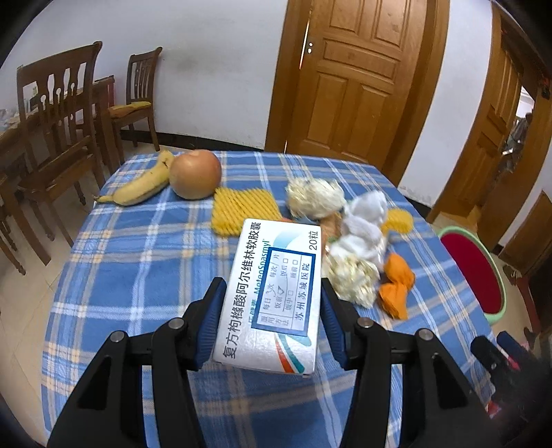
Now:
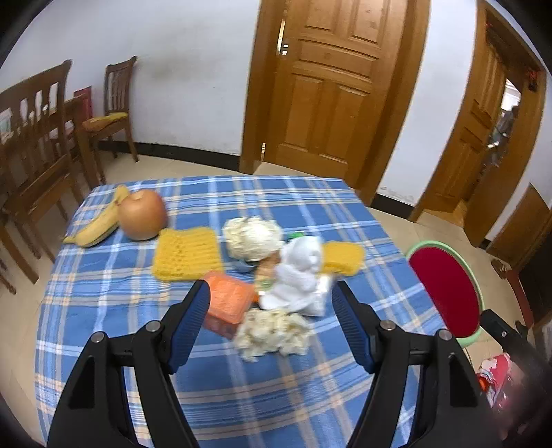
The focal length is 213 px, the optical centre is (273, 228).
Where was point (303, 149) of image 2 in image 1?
[325, 146]
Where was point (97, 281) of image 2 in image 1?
[139, 237]
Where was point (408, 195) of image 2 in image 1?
[426, 195]
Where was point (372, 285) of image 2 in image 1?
[415, 254]
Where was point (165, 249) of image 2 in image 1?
[223, 204]
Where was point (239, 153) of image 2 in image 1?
[262, 147]
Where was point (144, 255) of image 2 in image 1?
[196, 212]
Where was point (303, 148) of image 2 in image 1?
[325, 145]
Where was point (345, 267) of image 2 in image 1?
[405, 226]
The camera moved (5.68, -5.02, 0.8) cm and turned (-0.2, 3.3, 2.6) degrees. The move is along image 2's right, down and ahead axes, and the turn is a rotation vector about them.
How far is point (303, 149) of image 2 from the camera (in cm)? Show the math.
Match in image 1: (325, 146)
Lens distortion: too large to triangulate
Estimated depth ≈ 151.5 cm
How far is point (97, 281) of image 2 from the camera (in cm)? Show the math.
Match in image 1: (139, 237)
Lens distortion: too large to triangulate
Estimated depth ≈ 19.2 cm
